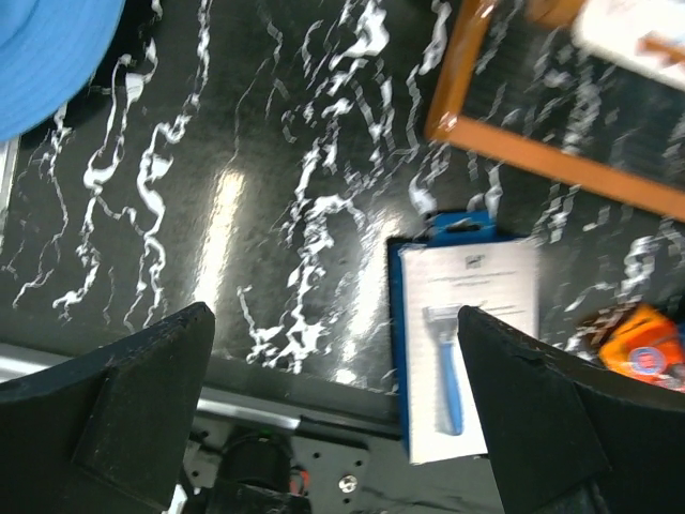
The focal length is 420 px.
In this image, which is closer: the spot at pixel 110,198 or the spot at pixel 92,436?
the spot at pixel 92,436
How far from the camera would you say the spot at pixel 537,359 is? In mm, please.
roughly 95 mm
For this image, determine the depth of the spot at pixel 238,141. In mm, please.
roughly 331 mm
